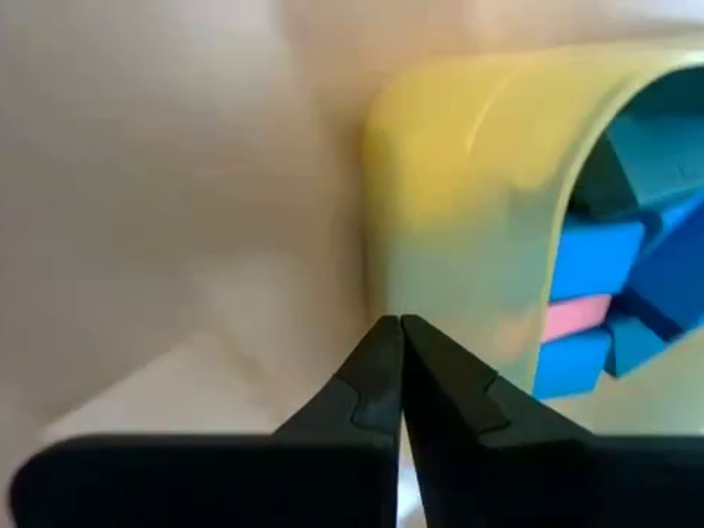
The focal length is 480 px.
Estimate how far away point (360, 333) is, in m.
0.15
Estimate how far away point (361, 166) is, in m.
0.12
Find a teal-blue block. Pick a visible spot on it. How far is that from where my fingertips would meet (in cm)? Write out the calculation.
Where the fingertips would meet: at (401, 340), depth ~ 10.9 cm
Teal-blue block: at (662, 156), depth ~ 11.6 cm
Ahead = object depth - fingertip depth = 11.6 - 10.9 = 0.7 cm
Right of the fingertips ~ 6.5 cm
Down from the fingertips ~ -4.4 cm
Straight-line distance = sqrt(ahead**2 + right**2 + down**2) = sqrt(0.7**2 + 6.5**2 + (-4.4)**2) = 7.9 cm
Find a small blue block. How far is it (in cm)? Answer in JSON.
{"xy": [597, 251], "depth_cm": 12.7}
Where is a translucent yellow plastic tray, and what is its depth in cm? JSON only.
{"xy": [486, 123], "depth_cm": 9.4}
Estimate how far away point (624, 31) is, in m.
0.15
